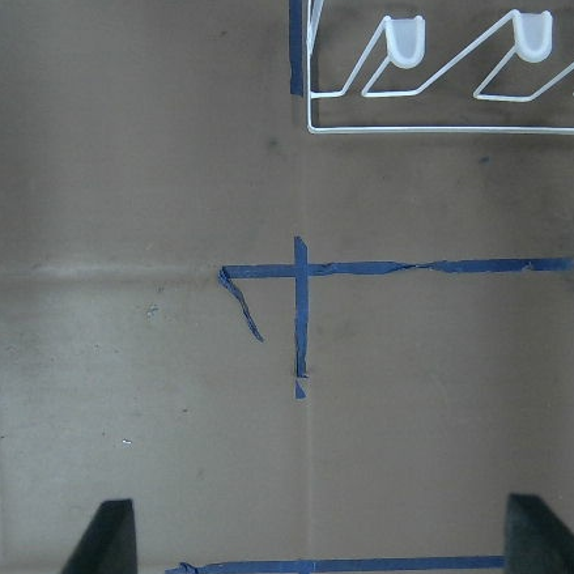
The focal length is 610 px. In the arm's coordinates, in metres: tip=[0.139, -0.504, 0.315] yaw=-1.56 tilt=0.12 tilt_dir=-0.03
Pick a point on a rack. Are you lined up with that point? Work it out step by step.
Rack: at (453, 123)
Where the gripper would land: (287, 366)
Gap right in the image ≈ 0.131 m
Gap up in the image ≈ 0.186 m
Image right, in the arm's axes = (cos(yaw), sin(yaw)) = (cos(-1.56), sin(-1.56)) = (0.011, -1.000)
Image up, in the arm's axes = (-sin(yaw), cos(yaw)) = (1.000, 0.011)
Move = gap right × image right + gap up × image up = 0.131 × (0.011, -1.000) + 0.186 × (1.000, 0.011) = (0.187, -0.129) m
Goal = tip + move = (0.139, -0.504) + (0.187, -0.129) = (0.326, -0.633) m
Distance to move = √(0.187² + (-0.129)²) = 0.227 m
Lined up (within 0.02 m)? 0.227 ≥ 0.02, so no
